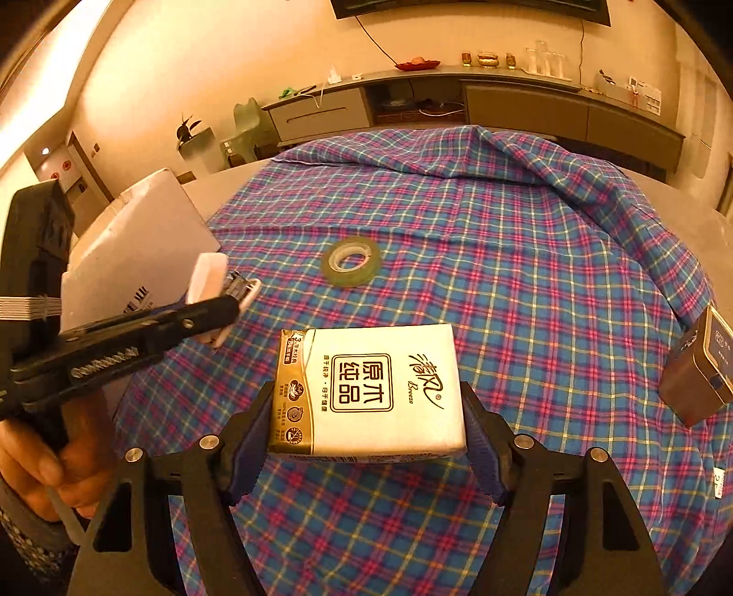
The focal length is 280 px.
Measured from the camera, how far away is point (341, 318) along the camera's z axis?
7.65 inches

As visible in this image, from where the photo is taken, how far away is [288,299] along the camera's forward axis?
219 millimetres

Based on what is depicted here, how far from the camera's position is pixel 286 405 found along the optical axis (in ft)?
0.32

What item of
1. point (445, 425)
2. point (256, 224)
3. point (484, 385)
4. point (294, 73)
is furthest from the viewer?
point (294, 73)

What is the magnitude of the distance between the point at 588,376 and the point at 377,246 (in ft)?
0.59

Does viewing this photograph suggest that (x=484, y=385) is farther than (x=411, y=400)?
Yes

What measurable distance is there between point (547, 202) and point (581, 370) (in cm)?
16.4

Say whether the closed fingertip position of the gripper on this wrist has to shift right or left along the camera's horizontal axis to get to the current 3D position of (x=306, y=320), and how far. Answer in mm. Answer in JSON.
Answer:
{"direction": "left", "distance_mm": 43}

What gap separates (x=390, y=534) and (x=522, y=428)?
86 millimetres

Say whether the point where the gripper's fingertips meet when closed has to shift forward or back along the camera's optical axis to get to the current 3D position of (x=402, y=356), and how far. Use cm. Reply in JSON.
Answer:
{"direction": "back", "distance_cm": 2.2}

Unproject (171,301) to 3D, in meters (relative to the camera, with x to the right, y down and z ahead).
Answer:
(-0.207, -0.010, 0.250)

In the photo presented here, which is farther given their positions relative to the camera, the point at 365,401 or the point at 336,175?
the point at 336,175

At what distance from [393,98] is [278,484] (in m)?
1.72

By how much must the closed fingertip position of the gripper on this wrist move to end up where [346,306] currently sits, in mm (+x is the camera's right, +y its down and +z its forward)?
(-15, -40, 71)

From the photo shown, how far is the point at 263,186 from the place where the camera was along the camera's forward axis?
0.38 meters

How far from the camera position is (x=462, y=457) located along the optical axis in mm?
123

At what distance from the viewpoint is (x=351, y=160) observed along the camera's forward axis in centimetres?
32.8

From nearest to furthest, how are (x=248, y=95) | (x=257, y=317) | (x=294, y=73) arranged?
(x=257, y=317), (x=294, y=73), (x=248, y=95)

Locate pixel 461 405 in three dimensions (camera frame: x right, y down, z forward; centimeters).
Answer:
(3.6, 3.5, 9.7)

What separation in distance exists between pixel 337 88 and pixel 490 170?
1302 millimetres

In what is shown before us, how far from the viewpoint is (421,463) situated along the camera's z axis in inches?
5.00

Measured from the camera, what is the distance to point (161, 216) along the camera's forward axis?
216mm

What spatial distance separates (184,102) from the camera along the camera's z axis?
1545mm

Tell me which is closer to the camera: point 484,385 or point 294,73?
point 484,385

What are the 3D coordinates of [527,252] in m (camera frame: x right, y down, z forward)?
(0.123, -0.044, 0.186)

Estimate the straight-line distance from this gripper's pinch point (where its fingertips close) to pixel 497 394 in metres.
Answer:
0.07

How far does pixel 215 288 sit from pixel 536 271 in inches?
8.57
